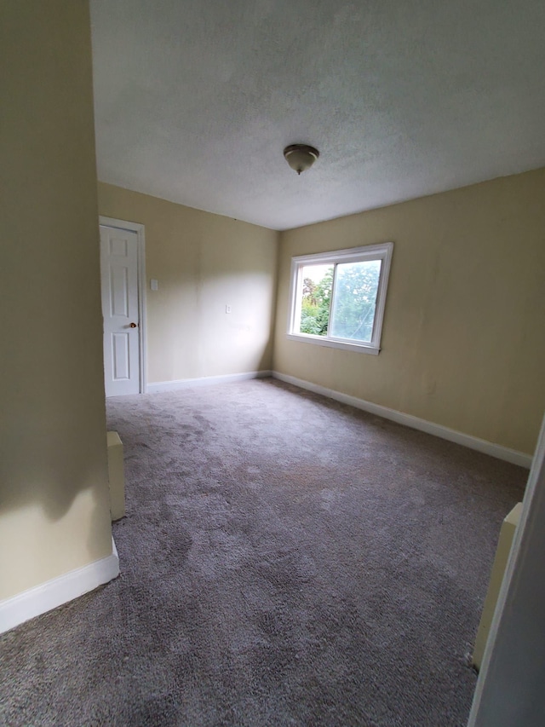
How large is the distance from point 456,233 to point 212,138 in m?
2.33

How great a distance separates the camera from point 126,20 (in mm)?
1359

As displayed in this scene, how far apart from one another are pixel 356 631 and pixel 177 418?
2.41 meters

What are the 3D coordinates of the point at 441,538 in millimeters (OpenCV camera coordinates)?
(945, 976, 1688)

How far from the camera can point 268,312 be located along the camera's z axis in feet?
16.3

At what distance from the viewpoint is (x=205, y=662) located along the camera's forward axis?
1.04 meters

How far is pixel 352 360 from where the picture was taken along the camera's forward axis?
3.90 metres

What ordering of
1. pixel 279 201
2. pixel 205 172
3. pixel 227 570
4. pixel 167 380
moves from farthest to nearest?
pixel 167 380 → pixel 279 201 → pixel 205 172 → pixel 227 570

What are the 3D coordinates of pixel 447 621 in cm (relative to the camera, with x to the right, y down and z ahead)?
(72, 105, 123)

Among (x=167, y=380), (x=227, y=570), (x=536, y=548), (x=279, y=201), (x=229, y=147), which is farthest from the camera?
(x=167, y=380)

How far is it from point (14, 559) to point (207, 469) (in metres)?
1.24

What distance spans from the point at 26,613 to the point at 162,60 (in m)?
2.56

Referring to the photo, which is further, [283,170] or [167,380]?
[167,380]

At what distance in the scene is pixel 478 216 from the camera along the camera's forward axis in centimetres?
273

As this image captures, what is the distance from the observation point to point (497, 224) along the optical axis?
8.61 feet

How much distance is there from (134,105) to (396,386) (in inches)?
132

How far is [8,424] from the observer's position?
1.02m

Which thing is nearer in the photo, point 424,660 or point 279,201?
point 424,660

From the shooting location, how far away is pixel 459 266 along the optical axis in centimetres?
288

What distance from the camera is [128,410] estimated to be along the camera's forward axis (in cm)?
331

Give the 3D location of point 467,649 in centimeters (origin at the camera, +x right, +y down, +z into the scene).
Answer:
(73, 107, 113)

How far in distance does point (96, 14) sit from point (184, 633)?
102 inches

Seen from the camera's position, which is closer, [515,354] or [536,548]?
[536,548]
